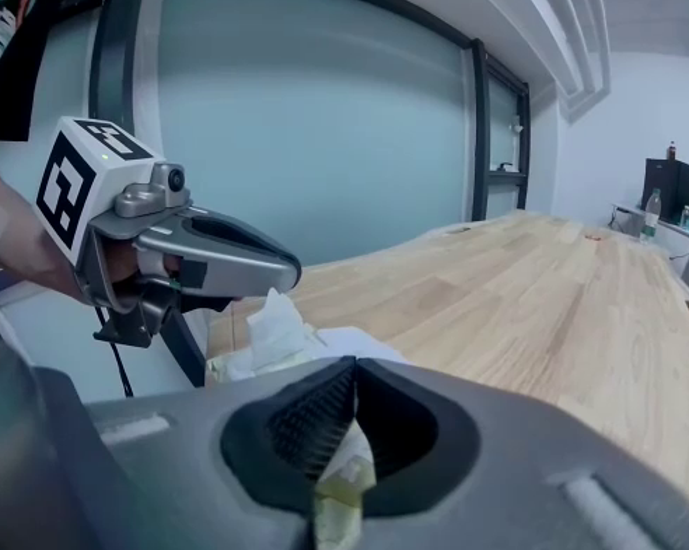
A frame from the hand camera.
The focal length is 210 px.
* **viewer distance to the surface at (x=228, y=93):** 499 mm
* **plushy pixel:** not in this picture
* **white wipe tuft position in the image:** (x=275, y=321)
